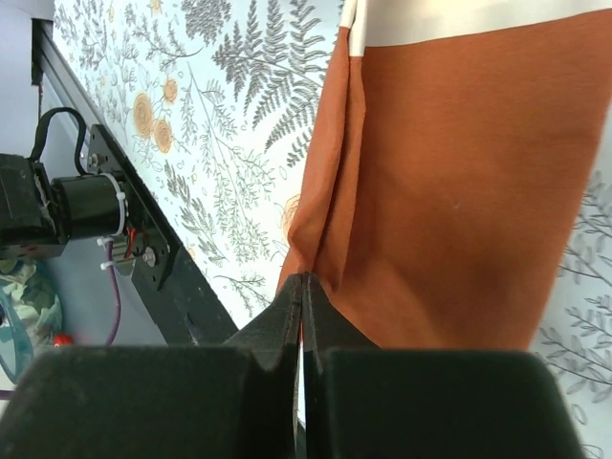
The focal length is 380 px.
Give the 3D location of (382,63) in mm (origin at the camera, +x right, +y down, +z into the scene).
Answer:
(33, -74, 162)

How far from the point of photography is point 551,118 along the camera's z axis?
4.96 inches

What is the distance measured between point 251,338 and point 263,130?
175 mm

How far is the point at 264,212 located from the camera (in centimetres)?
24.6

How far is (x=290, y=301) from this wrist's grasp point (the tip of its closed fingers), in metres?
0.040

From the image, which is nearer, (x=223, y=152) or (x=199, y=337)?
(x=223, y=152)

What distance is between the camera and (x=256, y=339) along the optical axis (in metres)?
0.081

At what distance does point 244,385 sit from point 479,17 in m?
0.152

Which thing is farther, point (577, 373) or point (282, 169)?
point (282, 169)

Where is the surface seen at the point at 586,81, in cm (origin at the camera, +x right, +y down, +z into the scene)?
(8.9, -4.8, 11.7)

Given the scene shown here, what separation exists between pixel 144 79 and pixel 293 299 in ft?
0.986

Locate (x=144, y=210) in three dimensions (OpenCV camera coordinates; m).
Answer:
(-0.155, -0.022, 0.360)

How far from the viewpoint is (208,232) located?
0.975ft

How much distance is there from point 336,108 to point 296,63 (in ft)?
0.242

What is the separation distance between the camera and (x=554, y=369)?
14.4cm

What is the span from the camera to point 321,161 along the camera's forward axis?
0.158 meters

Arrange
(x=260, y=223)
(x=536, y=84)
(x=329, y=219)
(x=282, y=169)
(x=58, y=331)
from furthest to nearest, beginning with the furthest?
(x=58, y=331) → (x=260, y=223) → (x=282, y=169) → (x=329, y=219) → (x=536, y=84)

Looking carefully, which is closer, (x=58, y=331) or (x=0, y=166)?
(x=0, y=166)

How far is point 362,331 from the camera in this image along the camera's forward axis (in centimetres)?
18.7

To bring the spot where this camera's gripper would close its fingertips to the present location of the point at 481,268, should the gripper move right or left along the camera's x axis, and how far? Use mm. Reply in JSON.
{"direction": "right", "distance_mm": 72}

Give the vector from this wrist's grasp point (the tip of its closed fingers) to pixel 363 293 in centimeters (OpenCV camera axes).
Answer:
(2.9, 1.0, 3.3)

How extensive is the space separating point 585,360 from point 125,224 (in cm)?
37.8

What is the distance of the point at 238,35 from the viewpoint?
0.236 meters

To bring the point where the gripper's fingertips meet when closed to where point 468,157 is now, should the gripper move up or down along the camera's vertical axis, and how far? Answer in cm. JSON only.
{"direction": "up", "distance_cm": 4.9}

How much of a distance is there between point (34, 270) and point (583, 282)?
2.730ft

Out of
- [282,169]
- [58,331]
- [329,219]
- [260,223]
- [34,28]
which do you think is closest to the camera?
[329,219]

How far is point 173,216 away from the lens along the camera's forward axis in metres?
0.332
